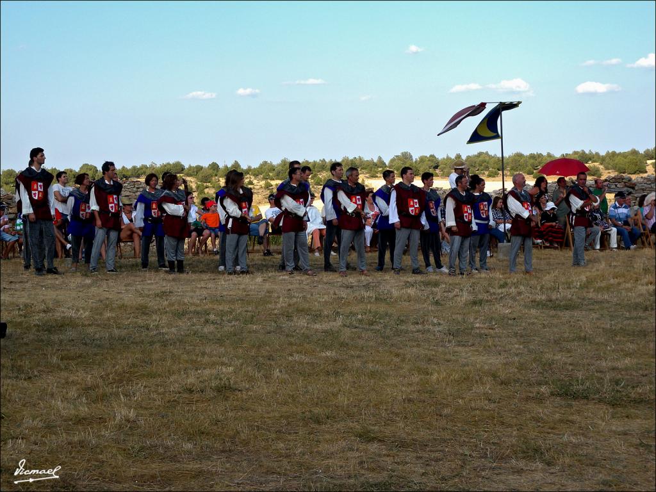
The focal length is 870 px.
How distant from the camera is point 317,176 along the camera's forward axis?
43.5 metres

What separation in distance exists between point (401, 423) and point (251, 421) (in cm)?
110

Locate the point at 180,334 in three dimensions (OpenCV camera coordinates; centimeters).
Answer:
(-155, 93, 914)

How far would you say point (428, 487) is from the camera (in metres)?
5.20

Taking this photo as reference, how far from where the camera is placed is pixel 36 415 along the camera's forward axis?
6402 mm

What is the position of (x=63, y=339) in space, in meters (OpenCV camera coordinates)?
(-2.71, 0.96, 8.86)

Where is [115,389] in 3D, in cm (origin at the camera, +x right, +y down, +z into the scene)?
(-173, 117, 708)

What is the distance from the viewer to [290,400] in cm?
687

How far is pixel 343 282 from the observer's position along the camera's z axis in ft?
43.9

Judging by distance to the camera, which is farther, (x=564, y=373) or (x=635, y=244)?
(x=635, y=244)

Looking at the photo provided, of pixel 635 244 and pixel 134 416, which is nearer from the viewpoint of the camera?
pixel 134 416

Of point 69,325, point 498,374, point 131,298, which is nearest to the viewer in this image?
point 498,374

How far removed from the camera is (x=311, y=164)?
49438mm

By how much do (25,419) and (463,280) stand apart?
27.8ft

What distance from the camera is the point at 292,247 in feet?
48.0

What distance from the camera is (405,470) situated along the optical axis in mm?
5457

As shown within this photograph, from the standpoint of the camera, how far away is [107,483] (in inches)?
207

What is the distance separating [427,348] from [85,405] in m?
3.59

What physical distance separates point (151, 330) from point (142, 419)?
3.08m

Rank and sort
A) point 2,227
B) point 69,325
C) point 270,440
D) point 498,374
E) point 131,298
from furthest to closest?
point 2,227, point 131,298, point 69,325, point 498,374, point 270,440

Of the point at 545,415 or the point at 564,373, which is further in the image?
the point at 564,373

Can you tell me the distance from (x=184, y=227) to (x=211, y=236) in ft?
14.3

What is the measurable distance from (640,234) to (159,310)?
1334 centimetres
